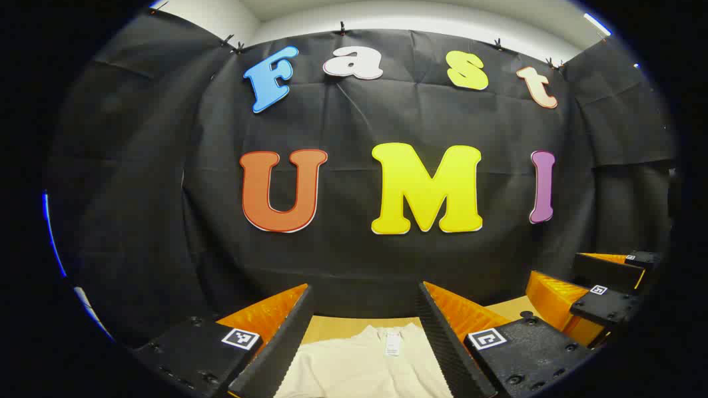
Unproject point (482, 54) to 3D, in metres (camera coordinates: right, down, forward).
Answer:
(0.522, -0.697, 0.571)

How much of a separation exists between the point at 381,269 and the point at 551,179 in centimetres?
70.2

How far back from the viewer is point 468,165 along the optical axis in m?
0.564

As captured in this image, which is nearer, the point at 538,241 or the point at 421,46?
the point at 538,241

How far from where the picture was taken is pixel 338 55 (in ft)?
2.043

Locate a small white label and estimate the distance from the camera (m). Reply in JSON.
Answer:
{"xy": [393, 343], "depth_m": 0.434}

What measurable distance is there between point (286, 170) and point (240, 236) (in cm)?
28.8

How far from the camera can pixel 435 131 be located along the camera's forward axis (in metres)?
0.587

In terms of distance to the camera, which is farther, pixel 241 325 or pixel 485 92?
pixel 485 92

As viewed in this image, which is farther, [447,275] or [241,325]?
[447,275]

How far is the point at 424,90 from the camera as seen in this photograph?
23.57 inches

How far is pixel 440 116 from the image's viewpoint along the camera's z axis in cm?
58.9

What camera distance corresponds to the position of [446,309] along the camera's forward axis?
0.320 feet

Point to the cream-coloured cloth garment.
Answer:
(372, 373)

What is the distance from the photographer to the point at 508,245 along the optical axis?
21.35 inches

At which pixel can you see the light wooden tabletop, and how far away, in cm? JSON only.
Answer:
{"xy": [346, 325], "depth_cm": 54.8}

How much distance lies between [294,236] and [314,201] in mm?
132

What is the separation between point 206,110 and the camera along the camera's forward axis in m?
0.632

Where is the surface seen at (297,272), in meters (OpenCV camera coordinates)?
(-0.176, 0.254, 0.602)

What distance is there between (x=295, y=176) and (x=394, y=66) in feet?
1.813
